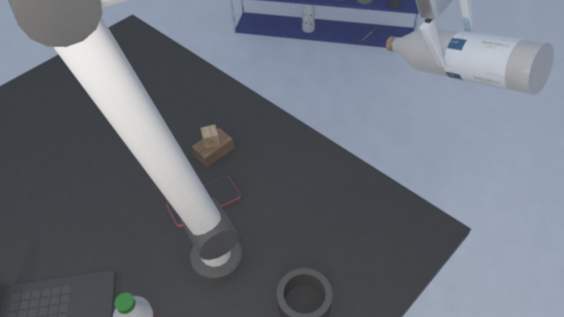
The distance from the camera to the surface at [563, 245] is 1.71 m.
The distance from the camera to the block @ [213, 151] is 1.14 m.
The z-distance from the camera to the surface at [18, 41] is 2.57 m.
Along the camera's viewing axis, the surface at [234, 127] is 1.24 m out.
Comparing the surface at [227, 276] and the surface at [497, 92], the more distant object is the surface at [497, 92].
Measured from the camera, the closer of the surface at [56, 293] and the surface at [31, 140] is the surface at [56, 293].
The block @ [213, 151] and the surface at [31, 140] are 0.48 m apart.
